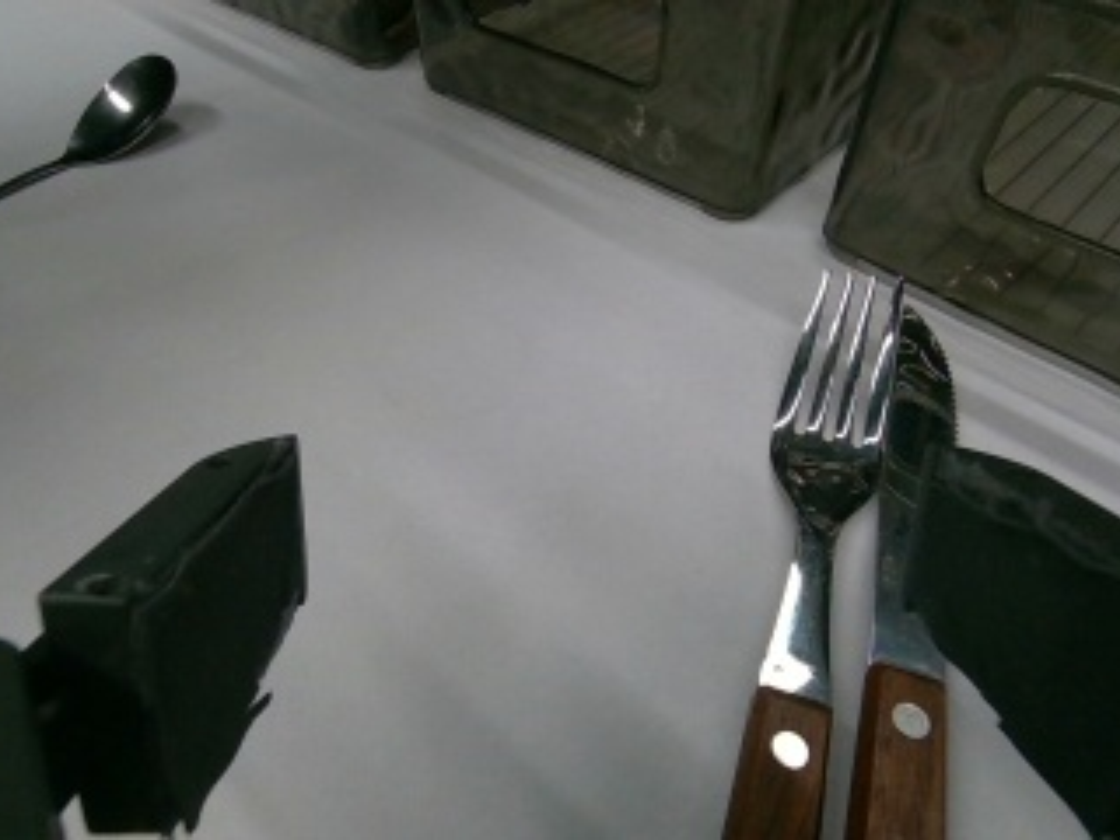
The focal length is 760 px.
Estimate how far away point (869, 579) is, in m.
0.152
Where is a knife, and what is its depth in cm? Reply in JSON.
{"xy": [897, 796], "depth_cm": 11.9}
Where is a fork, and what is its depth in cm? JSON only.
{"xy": [824, 449], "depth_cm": 17.1}
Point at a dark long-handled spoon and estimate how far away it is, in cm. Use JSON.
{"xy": [124, 113], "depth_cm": 27.2}
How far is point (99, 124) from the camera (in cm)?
27.2
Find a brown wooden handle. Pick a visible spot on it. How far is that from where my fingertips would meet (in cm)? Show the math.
Where the fingertips would meet: at (587, 464), depth ≈ 11.2 cm
Brown wooden handle: at (771, 799), depth ≈ 12.0 cm
Forward = object depth − fingertip depth = 12.0 − 11.2 = 0.8 cm
Right of the fingertips ≈ 3.0 cm
Down from the fingertips ≈ 5.4 cm
Straight-line distance = √(forward² + right² + down²) = √(0.8² + 3.0² + 5.4²) = 6.2 cm
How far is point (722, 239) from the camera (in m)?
0.225
